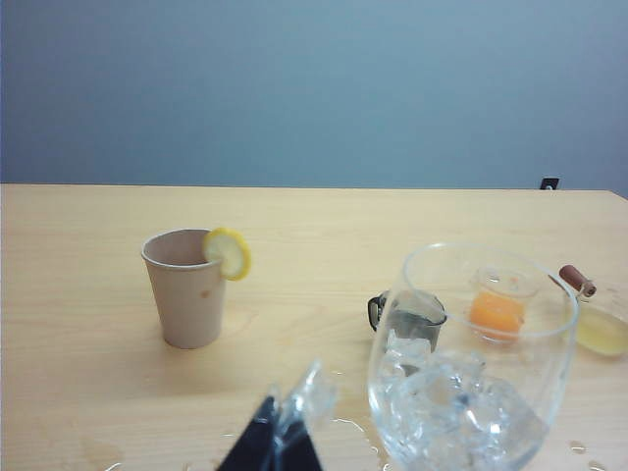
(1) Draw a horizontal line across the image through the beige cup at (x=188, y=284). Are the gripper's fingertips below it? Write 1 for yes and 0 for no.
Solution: 1
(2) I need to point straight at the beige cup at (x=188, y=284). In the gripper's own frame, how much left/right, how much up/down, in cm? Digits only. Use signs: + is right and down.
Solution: [-10.6, 13.8]
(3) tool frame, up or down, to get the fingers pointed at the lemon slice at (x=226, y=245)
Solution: down
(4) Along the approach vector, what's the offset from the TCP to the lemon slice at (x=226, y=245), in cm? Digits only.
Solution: 26.0
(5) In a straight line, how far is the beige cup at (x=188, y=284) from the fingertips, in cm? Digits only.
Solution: 30.0
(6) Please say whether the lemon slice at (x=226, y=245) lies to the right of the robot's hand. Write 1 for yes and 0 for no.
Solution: 0
